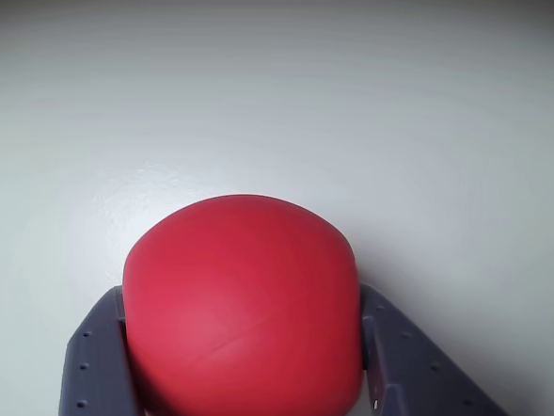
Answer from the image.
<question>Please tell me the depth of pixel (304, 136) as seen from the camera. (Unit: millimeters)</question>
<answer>207 millimeters</answer>
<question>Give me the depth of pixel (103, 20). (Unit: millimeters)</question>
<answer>225 millimeters</answer>
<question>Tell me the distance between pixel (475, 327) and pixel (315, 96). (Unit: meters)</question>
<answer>0.115 meters</answer>
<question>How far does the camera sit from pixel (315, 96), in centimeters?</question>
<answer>21.1 centimeters</answer>
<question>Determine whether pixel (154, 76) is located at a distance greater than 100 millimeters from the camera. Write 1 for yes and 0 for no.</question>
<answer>1</answer>
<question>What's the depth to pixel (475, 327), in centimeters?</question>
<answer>18.8 centimeters</answer>
